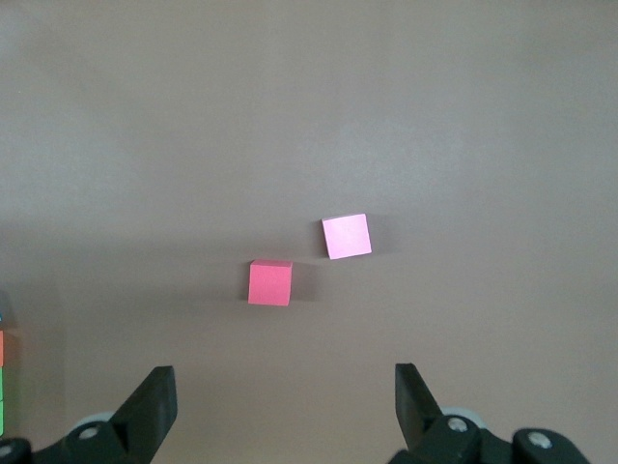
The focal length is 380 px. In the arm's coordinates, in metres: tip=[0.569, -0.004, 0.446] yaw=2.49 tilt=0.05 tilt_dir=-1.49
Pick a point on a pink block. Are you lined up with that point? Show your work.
Pink block: at (268, 275)
Spot straight below the gripper: (311, 248)
Error right in the image: about -0.062 m
Error up in the image: about -0.034 m
Image right, in the arm's axes = (cos(yaw), sin(yaw)) = (cos(2.49), sin(2.49)) = (-0.795, 0.606)
Image up, in the arm's axes = (-sin(yaw), cos(yaw)) = (-0.606, -0.795)
Move = error right * image right + error up * image up = -0.062 * (-0.795, 0.606) + (-0.034) * (-0.606, -0.795) = (0.070, -0.011) m
Goal = tip + move = (0.569, -0.004) + (0.070, -0.011) = (0.639, -0.015) m
Distance to move = sqrt(0.070^2 + (-0.011)^2) = 0.071 m
Lined up (within 0.02 m)? 0.071 >= 0.02, so no
